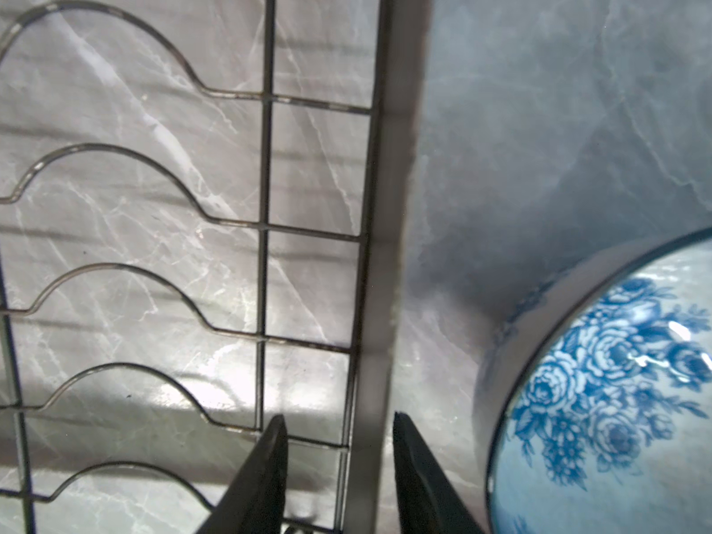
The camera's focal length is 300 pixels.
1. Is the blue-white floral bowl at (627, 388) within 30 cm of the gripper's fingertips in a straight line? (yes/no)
yes
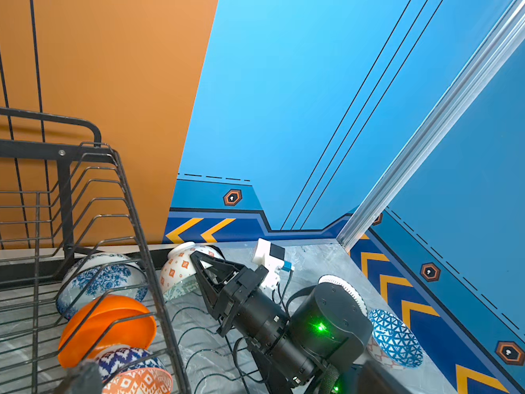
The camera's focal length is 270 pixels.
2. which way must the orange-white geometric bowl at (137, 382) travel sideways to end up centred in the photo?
right
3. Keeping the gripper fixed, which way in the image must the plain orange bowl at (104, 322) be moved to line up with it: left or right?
right
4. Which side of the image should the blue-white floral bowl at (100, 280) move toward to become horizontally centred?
right
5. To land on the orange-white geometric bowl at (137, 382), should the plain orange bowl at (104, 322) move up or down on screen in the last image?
down
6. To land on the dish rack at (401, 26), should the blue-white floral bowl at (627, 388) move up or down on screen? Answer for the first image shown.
up
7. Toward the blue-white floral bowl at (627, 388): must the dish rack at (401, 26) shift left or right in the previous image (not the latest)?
right
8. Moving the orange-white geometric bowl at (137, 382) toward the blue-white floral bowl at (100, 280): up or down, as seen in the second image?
up
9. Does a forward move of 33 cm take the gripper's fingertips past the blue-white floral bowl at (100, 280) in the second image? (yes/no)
yes
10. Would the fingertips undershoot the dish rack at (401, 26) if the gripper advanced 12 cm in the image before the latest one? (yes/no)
no
